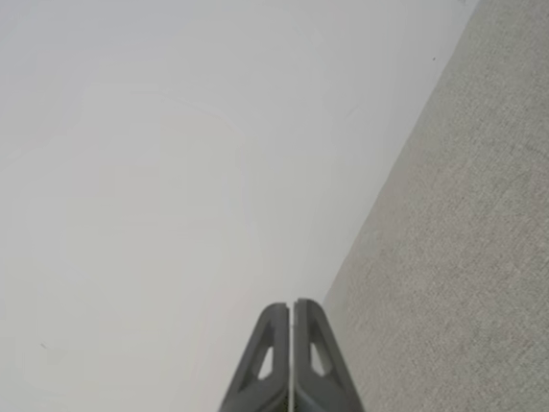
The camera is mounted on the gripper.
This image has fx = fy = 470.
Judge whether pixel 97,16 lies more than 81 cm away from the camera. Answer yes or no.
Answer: no
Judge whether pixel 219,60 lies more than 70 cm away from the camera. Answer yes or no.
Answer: no
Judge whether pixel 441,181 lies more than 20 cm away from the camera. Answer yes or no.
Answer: yes
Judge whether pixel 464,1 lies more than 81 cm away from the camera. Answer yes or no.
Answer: no
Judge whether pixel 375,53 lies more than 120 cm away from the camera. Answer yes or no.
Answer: no
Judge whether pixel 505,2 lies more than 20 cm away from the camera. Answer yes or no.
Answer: yes
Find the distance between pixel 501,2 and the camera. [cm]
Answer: about 33.3 cm
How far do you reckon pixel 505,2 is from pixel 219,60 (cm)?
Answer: about 31.4 cm
